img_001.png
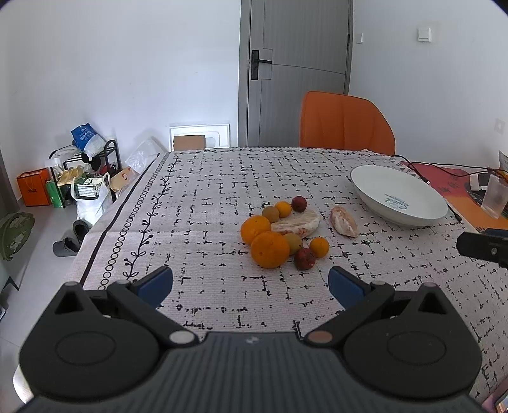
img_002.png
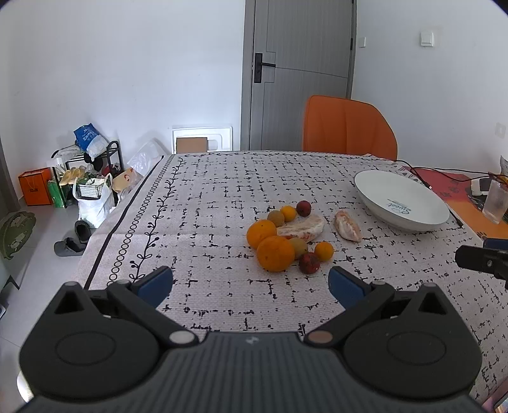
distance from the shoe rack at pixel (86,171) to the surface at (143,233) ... 1729 mm.
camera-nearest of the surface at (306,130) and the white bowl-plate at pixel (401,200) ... The white bowl-plate at pixel (401,200).
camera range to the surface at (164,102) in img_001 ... 1549 mm.
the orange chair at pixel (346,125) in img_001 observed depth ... 882 mm.
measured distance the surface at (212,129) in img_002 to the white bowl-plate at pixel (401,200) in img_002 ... 1531 mm.
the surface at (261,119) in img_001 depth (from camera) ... 1705 mm.
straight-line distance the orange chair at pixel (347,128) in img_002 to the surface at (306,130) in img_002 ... 242 mm.
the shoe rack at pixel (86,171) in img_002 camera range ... 1528 mm.
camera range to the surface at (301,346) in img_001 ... 55 mm.
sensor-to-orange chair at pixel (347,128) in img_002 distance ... 887 mm.
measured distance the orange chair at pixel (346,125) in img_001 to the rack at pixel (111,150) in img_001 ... 1646 mm.
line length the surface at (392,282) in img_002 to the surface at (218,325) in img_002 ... 208 mm.
